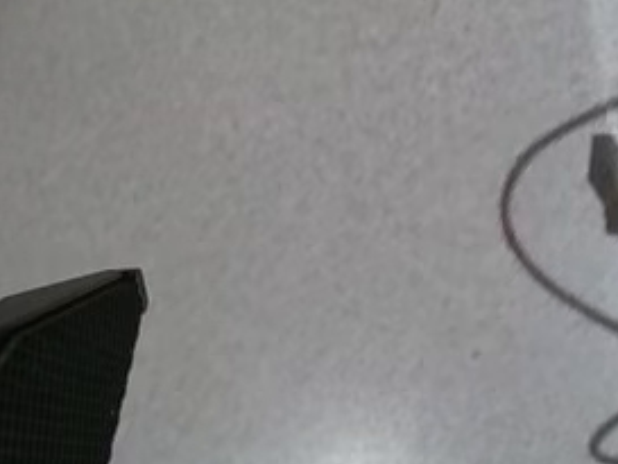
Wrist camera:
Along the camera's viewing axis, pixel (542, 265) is 51.2 centimetres out.
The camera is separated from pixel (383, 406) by 56.8 centimetres.
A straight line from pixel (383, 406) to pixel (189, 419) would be 15.2 centimetres long.
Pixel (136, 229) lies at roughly 65.7 centimetres from the camera.
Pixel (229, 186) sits 61.5 centimetres from the camera.
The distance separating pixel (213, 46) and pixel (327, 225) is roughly 14.8 centimetres.
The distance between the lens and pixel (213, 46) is 61.5 centimetres.
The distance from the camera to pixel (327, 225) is 58.0 centimetres.
